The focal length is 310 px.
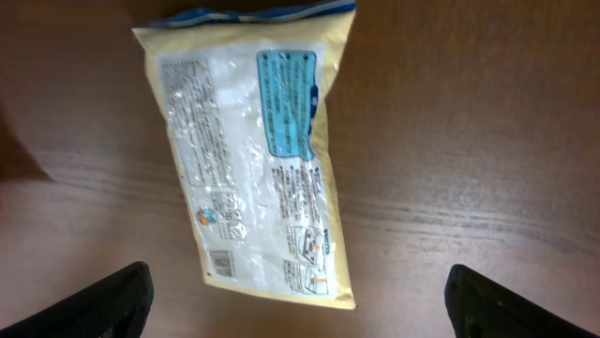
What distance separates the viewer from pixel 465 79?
19.2cm

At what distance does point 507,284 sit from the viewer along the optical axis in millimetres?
253

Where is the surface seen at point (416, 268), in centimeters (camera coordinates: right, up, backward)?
(10.2, -8.5, -25.9)

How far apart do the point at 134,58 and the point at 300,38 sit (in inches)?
5.13

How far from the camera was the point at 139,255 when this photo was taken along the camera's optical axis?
29.7 centimetres

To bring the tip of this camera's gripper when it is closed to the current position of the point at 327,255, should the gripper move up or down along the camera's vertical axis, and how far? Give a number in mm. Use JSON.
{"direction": "down", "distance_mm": 26}

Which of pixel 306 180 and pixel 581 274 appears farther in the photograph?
pixel 581 274

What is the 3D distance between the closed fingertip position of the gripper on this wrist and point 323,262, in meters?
0.125

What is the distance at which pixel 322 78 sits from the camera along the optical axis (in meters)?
0.166

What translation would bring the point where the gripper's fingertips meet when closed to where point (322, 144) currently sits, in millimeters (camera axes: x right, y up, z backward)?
(15, 49, -91)

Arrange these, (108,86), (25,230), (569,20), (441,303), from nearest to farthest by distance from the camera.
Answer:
(569,20) < (108,86) < (441,303) < (25,230)

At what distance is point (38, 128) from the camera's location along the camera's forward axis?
0.250m

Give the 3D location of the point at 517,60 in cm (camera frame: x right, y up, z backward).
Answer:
(13.4, 6.5, -18.3)

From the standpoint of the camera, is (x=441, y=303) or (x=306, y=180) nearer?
(x=306, y=180)

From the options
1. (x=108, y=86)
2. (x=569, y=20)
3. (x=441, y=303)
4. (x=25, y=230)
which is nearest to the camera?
(x=569, y=20)

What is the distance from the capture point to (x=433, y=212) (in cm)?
23.4

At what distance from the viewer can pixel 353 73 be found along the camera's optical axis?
0.652 feet

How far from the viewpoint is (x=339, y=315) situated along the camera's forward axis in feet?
0.967

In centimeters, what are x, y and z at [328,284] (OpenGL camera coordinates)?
(2.3, -8.6, -22.5)

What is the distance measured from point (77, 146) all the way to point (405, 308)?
0.321 m

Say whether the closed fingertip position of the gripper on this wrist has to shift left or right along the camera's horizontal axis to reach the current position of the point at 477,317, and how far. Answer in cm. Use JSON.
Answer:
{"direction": "right", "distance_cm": 4.8}

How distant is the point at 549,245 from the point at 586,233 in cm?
2.4

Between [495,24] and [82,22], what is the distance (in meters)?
0.267

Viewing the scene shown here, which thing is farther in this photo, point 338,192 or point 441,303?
point 441,303

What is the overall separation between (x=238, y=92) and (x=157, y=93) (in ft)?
0.191

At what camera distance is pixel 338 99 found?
20.7 centimetres

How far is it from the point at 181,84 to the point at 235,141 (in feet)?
0.153
